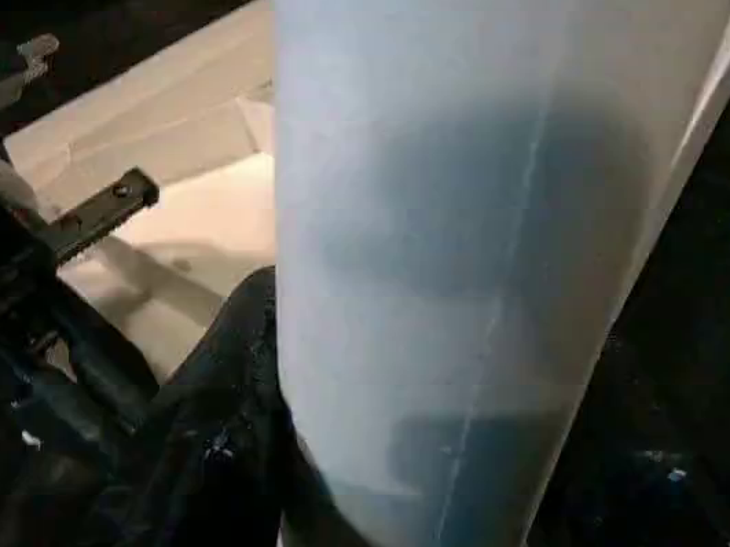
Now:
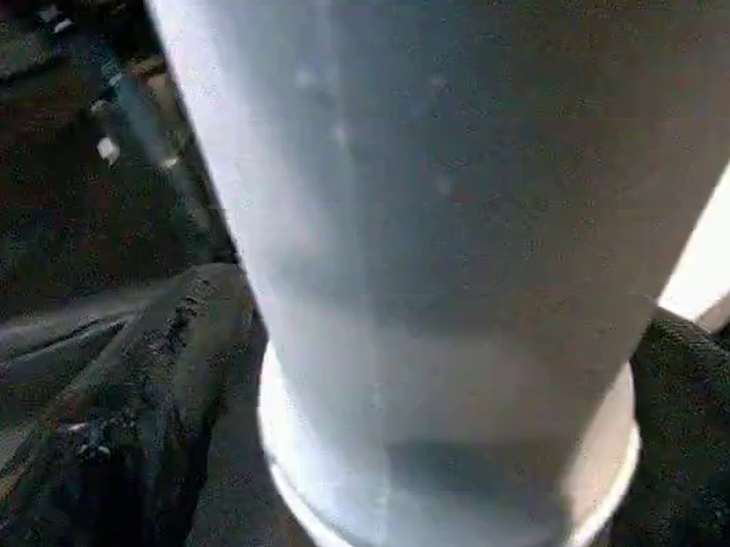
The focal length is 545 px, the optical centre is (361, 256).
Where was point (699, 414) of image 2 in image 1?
on the gripper
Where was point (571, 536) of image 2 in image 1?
out of view
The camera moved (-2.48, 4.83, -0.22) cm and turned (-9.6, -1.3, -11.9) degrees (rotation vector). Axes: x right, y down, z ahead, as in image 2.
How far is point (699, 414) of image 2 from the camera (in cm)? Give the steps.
In image 1: it moves with the camera, so can't triangulate
Depth by eye ≈ 6.9 cm
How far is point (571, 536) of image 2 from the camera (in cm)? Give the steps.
In image 1: out of view, so can't triangulate
Depth by eye ≈ 7.3 cm
